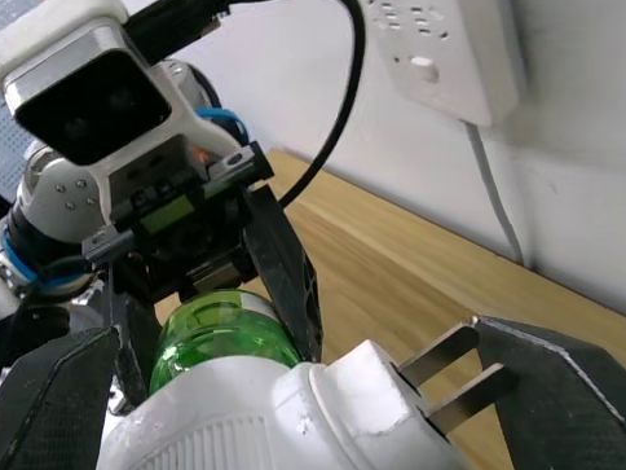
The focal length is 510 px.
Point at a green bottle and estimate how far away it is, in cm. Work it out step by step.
Position in the image: (216, 312)
Edges: (159, 346), (281, 324)
Size in the image = sqrt((281 - 159)^2 + (346 - 324)^2) = 124 px
True size ≈ 3.6 cm
Depth = focal length * true size / size in the image = 510 * 3.6 / 124 = 14.8 cm
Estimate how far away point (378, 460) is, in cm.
7.9
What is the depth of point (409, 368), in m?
0.101
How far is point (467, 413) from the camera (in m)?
0.088
